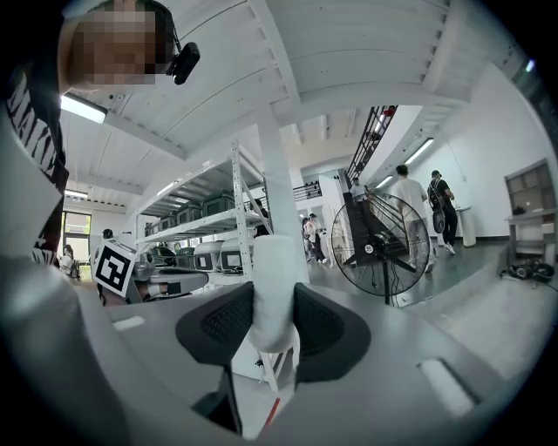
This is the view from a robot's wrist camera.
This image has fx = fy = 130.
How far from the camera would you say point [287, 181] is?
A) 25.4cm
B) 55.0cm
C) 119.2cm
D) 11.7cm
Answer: C)
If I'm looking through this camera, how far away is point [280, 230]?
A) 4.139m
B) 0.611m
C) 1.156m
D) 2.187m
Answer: C)
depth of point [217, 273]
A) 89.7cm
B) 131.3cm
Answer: A)
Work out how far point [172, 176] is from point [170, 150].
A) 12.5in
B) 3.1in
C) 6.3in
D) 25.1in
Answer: D)
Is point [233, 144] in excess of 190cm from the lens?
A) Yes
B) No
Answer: B)
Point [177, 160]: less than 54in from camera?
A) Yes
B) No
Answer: B)
